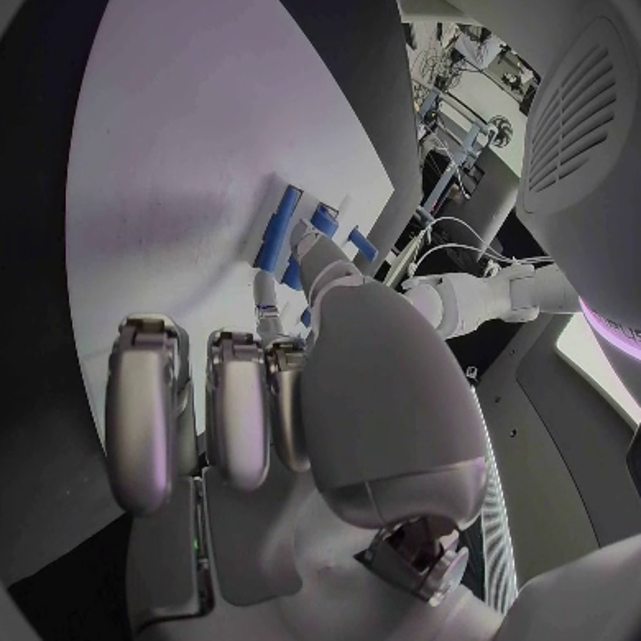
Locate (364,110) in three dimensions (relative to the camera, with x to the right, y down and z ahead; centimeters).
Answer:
(4.0, -14.8, 15.9)

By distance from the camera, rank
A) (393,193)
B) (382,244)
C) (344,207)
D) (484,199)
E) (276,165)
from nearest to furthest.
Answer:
(276,165), (344,207), (393,193), (382,244), (484,199)

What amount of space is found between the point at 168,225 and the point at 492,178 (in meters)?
1.660

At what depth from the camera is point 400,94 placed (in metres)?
0.183

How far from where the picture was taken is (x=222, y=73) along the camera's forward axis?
0.216 feet

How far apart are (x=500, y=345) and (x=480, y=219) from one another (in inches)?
80.64

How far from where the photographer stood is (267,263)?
0.502ft

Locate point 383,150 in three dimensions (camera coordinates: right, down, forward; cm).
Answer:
(7.9, -16.7, 23.4)

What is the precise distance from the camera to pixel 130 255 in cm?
8.1

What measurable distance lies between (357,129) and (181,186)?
156 millimetres

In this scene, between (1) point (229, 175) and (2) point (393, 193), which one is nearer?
(1) point (229, 175)

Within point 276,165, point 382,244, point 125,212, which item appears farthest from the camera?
point 382,244

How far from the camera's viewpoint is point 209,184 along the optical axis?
9.8 cm

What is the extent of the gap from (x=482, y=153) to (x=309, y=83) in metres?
1.629

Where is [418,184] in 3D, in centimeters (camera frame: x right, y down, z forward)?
(24.8, -27.1, 48.5)

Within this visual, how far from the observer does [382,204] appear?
34.1 centimetres

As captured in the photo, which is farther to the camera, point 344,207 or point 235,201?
point 344,207

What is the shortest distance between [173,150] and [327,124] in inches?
4.40

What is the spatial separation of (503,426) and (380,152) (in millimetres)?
2503

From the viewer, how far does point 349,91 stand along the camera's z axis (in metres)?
0.131

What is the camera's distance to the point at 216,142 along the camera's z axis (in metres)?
0.086

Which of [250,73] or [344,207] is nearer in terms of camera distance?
[250,73]

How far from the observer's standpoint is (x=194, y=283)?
13.1cm
